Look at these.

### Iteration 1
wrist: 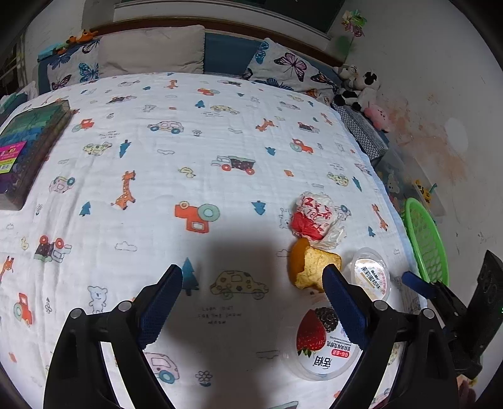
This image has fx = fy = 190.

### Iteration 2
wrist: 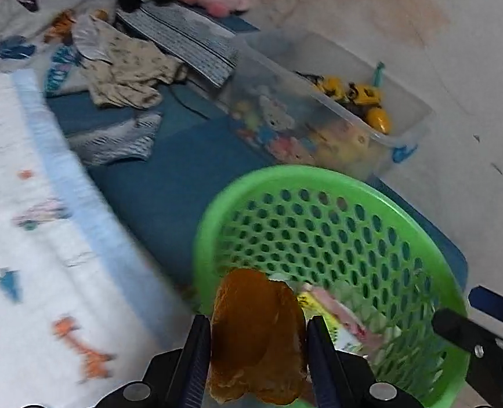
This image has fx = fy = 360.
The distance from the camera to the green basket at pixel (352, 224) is 40.2 cm.
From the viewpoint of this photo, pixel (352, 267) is 42.4 cm away.
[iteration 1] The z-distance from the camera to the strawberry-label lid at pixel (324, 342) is 13.6 cm.
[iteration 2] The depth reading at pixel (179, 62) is 96.2 cm.
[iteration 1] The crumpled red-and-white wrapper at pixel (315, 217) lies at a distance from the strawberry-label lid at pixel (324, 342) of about 11.8 cm.
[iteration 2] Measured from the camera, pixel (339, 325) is 37.6 cm away.
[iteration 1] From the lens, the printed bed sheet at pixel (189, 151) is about 22.8 cm away.
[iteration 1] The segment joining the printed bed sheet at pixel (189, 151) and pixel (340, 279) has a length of 21.7 cm.
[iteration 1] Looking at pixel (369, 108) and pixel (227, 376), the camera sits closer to pixel (227, 376).
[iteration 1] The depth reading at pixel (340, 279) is 9.1 cm.
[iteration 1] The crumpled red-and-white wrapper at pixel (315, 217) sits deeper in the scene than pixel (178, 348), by 5.4 cm.
